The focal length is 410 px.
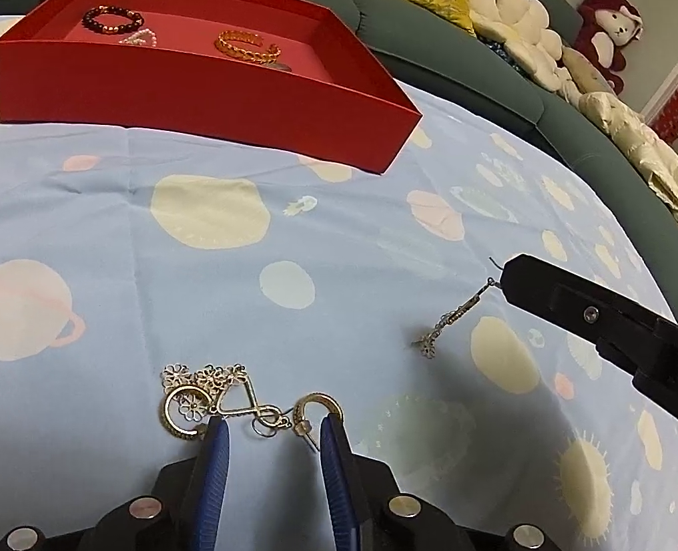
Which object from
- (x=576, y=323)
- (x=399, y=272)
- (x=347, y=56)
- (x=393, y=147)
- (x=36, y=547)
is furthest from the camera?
(x=347, y=56)

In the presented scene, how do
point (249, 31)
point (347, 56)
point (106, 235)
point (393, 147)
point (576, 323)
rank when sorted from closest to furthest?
point (576, 323)
point (106, 235)
point (393, 147)
point (347, 56)
point (249, 31)

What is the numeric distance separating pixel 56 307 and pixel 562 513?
240mm

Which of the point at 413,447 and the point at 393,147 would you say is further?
the point at 393,147

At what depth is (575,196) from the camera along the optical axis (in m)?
0.52

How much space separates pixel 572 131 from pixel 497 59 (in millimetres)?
317

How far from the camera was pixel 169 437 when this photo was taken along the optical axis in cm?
11.0

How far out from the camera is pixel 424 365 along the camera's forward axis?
0.579 feet

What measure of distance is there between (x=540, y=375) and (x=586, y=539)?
0.320 ft

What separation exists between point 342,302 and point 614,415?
0.22 metres

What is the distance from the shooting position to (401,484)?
5.32 inches

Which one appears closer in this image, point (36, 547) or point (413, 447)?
point (36, 547)

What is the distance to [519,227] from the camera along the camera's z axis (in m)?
0.33

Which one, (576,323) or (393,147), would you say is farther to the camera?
(393,147)

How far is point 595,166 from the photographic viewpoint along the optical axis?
100.6 cm

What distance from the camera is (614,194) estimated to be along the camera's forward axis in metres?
0.94

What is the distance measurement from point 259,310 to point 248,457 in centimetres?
5.7

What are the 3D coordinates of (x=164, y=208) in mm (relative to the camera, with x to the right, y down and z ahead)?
(-74, -31, 167)

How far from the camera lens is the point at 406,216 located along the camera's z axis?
247mm

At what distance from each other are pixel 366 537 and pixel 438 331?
0.13 metres

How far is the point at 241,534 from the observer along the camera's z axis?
3.97 inches

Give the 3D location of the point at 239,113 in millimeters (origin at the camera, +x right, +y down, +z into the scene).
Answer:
(-51, -89, 208)

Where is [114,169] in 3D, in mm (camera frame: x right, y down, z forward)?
(-102, -52, 169)
